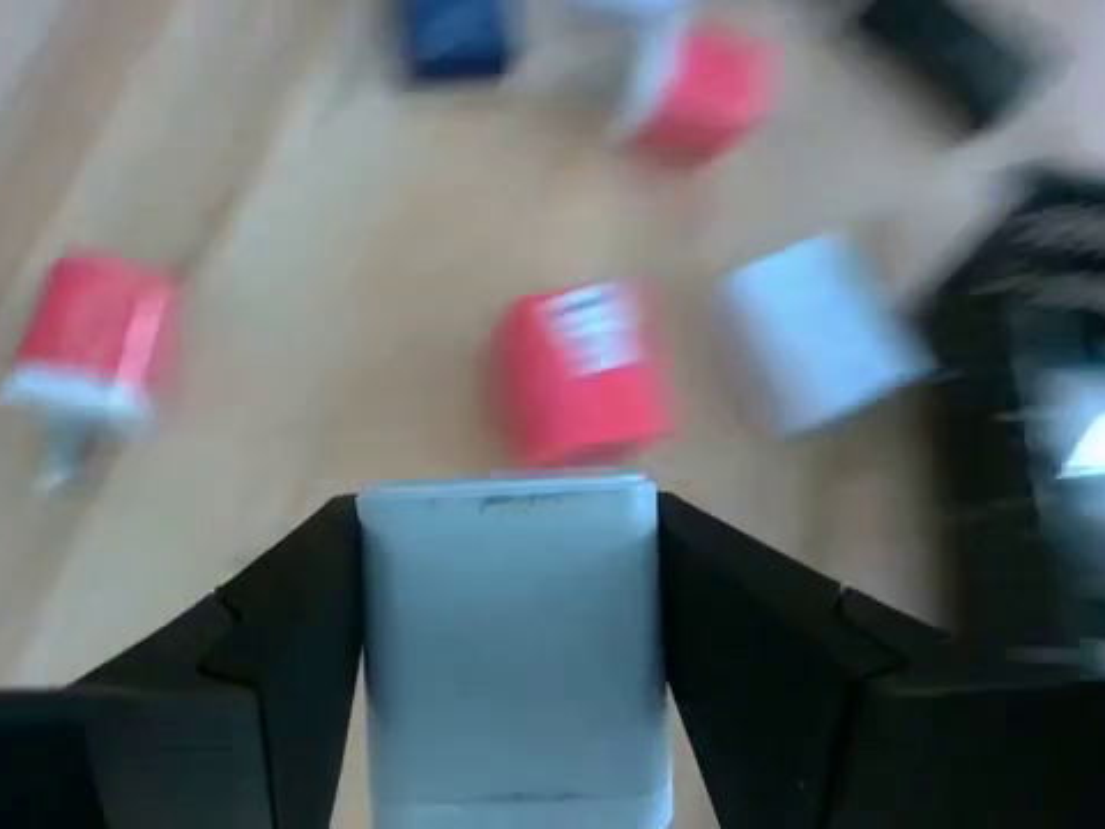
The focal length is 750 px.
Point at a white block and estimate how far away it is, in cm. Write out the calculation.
Location: (834, 355)
Edges: (783, 251), (860, 408)
Size in pixels = sqrt((860 - 783)^2 + (408 - 251)^2) = 175 px
Physical size ≈ 4.7 cm
Distance = focal length * physical size / size in pixels = 750 * 4.7 / 175 = 20.1 cm
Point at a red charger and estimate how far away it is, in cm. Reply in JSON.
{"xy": [578, 371], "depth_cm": 17.4}
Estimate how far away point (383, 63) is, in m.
0.227
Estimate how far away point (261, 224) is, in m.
0.207
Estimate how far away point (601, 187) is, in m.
0.227
